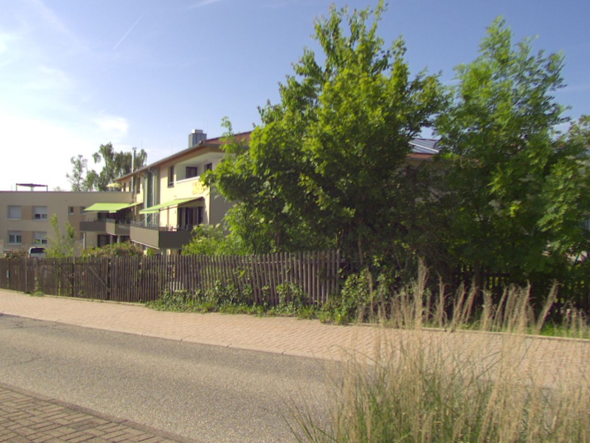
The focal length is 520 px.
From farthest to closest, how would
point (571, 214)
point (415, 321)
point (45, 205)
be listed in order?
1. point (45, 205)
2. point (415, 321)
3. point (571, 214)

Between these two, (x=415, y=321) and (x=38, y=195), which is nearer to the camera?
(x=415, y=321)

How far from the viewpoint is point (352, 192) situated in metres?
9.33

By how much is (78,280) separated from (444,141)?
10.9 metres

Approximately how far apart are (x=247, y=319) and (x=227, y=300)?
4.34 feet

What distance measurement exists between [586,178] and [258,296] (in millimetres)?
5911

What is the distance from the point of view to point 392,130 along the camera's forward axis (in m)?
8.79

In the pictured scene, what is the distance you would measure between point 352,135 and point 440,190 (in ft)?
5.88

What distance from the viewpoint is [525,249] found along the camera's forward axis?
9.13 m

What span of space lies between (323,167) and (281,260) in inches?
96.4

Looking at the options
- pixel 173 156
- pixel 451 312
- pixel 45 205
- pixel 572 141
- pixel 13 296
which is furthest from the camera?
pixel 45 205

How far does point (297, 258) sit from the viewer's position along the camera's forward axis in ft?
33.6

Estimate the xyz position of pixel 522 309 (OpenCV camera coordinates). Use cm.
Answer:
(387, 149, 967)

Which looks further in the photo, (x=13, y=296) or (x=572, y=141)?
(x=13, y=296)

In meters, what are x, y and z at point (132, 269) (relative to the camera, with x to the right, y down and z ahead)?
(-4.22, 1.19, 13.11)

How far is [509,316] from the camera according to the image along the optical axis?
10.2 metres

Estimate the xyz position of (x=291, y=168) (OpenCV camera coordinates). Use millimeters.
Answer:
(-86, -996, 10382)

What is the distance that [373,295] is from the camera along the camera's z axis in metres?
9.11

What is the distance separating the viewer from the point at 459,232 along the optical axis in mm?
9112

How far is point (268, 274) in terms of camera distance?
10.5 metres

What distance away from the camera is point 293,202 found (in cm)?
978

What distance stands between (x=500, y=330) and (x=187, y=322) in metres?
5.40

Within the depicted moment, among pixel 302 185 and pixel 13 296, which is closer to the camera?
pixel 302 185
